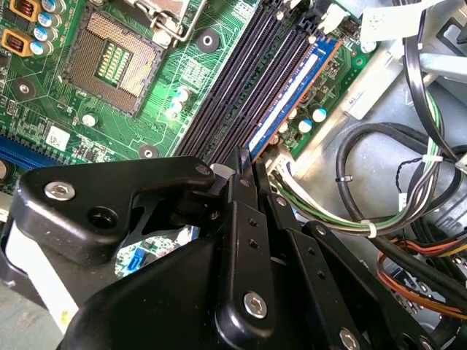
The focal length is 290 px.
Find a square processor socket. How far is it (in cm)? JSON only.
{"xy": [112, 62], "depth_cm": 15.4}
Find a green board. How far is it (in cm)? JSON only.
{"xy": [42, 119], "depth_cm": 16.8}
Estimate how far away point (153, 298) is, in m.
0.061
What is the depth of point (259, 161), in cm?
15.8
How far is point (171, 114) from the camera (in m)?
0.168
